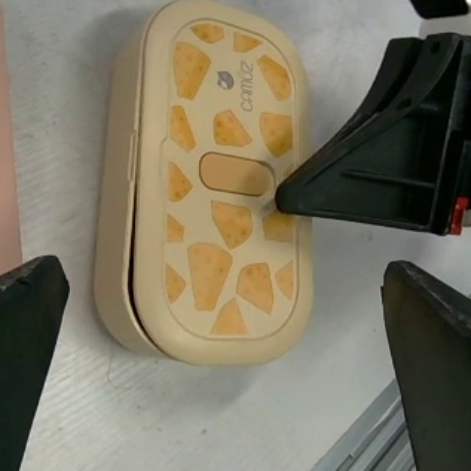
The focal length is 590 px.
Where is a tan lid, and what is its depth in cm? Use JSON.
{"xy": [223, 98], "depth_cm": 30.4}
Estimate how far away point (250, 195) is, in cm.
30.3
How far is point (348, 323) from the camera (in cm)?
40.6
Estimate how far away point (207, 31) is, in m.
0.305
